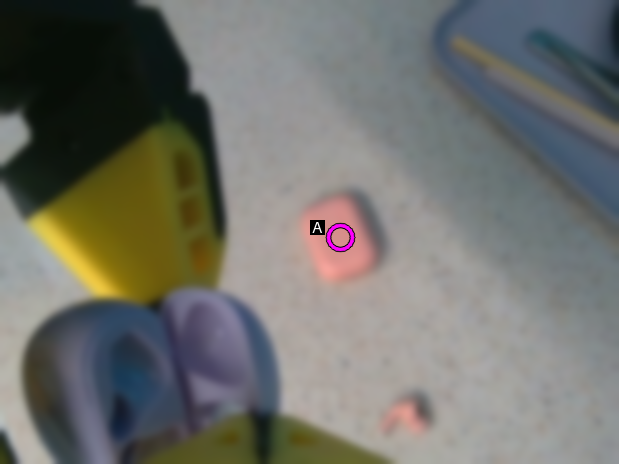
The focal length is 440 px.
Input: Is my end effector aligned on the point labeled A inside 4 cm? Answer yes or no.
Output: no
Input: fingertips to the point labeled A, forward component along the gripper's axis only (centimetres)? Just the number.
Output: 21.2
